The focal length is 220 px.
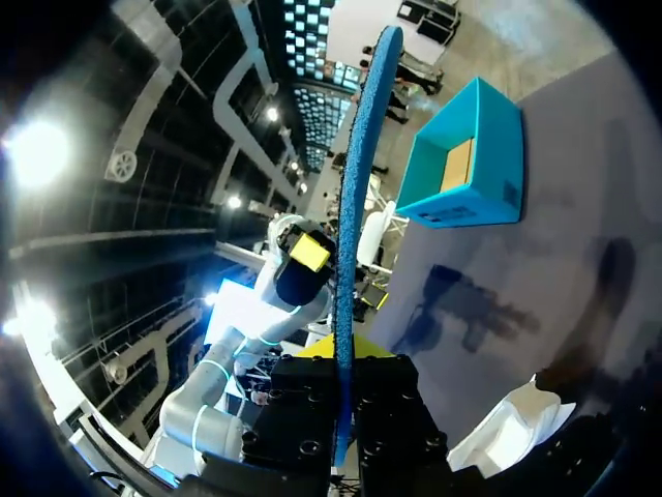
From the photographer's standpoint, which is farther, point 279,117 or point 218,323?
point 279,117

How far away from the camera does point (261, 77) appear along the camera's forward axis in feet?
14.285

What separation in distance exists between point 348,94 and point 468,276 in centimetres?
733.1

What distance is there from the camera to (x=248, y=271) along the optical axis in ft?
20.658

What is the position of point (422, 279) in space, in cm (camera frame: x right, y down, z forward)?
(23.4, 7.4, 63.4)

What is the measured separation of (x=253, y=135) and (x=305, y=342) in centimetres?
603.3

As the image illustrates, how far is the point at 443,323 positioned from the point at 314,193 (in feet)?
21.500

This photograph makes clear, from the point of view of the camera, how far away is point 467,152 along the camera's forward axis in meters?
0.530

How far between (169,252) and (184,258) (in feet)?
2.030

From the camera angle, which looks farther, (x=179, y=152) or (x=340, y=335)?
(x=179, y=152)

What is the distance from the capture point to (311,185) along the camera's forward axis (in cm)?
692.7

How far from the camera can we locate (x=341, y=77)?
4999 millimetres

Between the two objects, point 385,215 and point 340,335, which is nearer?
point 340,335

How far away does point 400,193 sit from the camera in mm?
644

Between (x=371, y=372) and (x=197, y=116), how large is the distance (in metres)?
5.560

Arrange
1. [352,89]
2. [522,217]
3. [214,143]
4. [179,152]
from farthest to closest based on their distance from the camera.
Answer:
1. [352,89]
2. [214,143]
3. [179,152]
4. [522,217]

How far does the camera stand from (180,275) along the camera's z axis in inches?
180.96

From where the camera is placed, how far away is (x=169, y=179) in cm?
338.1

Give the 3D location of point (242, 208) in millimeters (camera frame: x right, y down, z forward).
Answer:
(-3260, -1452, 6230)

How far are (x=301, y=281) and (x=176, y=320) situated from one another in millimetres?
6572

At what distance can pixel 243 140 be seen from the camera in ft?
17.086

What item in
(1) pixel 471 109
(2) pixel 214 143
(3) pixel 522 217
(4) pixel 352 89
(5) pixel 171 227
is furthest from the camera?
(4) pixel 352 89

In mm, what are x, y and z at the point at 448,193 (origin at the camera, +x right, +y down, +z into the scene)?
(186, -112, 354)
